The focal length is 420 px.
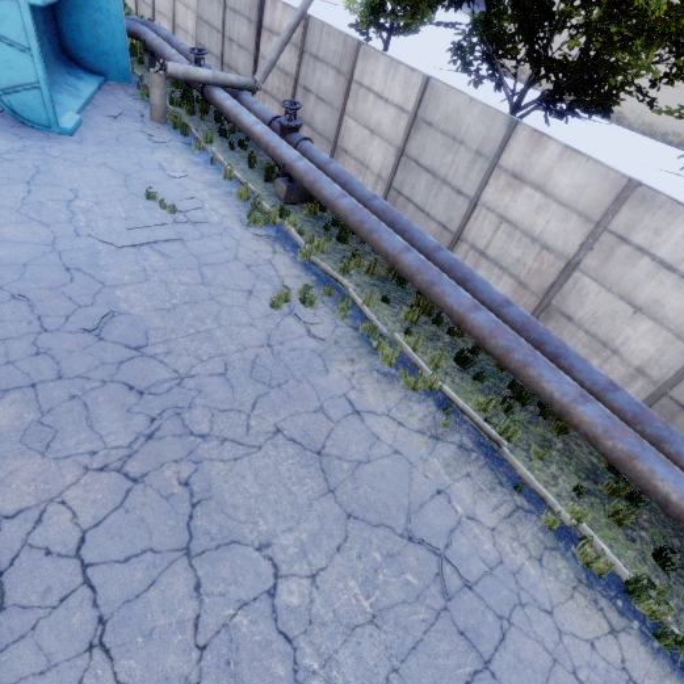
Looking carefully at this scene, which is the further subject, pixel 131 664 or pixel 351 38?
pixel 351 38

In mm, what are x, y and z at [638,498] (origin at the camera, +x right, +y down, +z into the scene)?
(4922, 2609, 6909)

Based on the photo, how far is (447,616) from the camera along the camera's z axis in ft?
15.7

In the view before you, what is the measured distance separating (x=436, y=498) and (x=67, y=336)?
19.8 ft

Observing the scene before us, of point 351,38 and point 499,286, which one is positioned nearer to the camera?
point 499,286

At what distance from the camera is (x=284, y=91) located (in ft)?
52.3

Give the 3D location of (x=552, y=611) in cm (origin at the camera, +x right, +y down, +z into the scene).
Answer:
(269, 345, 521)

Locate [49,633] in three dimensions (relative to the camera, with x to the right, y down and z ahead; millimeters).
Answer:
(-2711, 2703, 3679)

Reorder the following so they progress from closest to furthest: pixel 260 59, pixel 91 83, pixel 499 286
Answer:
1. pixel 499 286
2. pixel 91 83
3. pixel 260 59

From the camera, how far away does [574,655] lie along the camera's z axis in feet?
16.0

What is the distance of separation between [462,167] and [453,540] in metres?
8.92

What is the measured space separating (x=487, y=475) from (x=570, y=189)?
6268 millimetres

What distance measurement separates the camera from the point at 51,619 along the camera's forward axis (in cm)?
376

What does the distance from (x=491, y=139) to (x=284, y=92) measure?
30.2 ft

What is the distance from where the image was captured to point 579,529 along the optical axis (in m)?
6.27

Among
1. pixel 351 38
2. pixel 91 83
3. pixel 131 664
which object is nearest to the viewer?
pixel 131 664

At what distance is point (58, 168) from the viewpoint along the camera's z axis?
394 inches

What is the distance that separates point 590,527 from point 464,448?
2.19 m

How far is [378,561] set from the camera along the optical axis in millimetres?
5068

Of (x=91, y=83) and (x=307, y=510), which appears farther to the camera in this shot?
(x=91, y=83)

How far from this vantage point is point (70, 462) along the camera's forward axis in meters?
4.92

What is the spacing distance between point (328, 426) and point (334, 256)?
5.33m

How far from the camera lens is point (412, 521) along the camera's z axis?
558 cm
